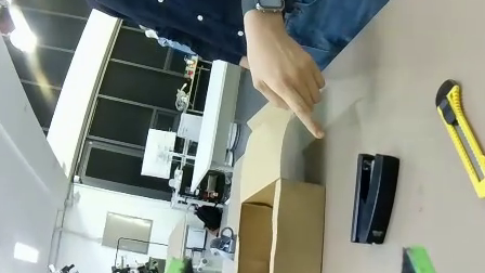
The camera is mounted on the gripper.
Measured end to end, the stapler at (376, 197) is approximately 112 millimeters.
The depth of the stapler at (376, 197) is 469 millimeters.
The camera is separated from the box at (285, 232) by 613 millimeters.
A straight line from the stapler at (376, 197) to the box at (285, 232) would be 195 millimeters long.
